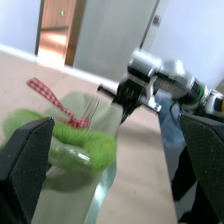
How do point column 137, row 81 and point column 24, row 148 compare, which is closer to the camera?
point column 24, row 148
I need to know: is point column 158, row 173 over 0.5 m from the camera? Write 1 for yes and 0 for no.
0
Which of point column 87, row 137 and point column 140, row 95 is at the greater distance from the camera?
point column 140, row 95
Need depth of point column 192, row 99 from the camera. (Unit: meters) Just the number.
0.414
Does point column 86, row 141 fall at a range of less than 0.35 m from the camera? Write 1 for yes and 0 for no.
1
